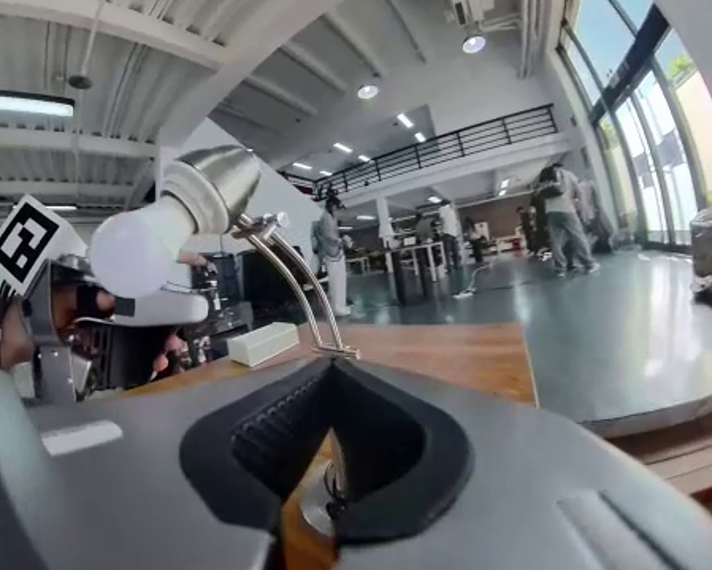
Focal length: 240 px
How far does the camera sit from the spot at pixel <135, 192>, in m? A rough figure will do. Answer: 2.92 metres, roughly.
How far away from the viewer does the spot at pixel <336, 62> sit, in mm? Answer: Roughly 4772 millimetres.
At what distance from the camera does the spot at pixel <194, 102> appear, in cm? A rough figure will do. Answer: 146 centimetres.
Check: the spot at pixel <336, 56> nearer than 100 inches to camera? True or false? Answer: false
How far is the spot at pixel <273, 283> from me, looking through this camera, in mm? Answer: About 3261 millimetres from the camera.
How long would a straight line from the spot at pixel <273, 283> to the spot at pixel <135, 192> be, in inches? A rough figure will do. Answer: The distance is about 117 inches.
